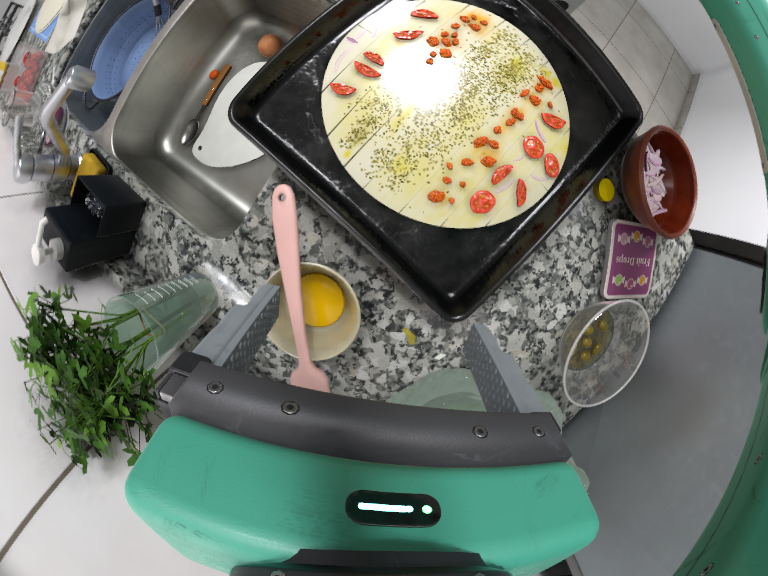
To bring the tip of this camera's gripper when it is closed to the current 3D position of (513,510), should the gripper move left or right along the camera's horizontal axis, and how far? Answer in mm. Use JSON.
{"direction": "right", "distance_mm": 33}

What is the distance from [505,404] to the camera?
10.9 cm

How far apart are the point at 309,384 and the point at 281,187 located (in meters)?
0.198

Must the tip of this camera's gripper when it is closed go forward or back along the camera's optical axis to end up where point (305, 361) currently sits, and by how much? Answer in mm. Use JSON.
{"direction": "forward", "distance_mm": 120}

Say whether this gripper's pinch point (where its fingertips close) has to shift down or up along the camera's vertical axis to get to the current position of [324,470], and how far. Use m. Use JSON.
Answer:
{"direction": "down", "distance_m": 0.019}

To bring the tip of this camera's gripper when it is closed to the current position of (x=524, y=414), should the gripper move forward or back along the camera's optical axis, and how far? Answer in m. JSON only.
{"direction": "back", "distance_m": 0.085}

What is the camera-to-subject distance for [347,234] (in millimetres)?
316

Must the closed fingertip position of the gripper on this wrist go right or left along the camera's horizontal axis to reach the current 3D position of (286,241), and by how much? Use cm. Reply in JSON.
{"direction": "left", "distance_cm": 8.3}

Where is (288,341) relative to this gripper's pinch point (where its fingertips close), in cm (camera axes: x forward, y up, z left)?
(13.9, -4.0, 9.9)

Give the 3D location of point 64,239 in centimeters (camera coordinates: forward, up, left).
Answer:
(18.6, 5.5, 36.4)

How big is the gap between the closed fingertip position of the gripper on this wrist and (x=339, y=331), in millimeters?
163

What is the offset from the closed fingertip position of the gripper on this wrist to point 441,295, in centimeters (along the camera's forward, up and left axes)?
(16.4, 1.0, -7.0)

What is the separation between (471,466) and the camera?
0.200ft

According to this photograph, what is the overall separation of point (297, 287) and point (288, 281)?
0.010 meters

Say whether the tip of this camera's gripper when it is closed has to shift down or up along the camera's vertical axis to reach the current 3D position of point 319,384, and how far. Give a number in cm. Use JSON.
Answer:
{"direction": "down", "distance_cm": 8.3}

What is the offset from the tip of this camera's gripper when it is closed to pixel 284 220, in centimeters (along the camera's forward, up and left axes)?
(8.1, 7.8, 8.4)

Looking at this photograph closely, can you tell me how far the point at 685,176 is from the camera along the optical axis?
23.8cm

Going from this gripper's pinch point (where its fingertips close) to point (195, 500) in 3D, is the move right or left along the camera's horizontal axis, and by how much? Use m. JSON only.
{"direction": "left", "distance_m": 0.030}

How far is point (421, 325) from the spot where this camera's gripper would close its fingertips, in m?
0.191
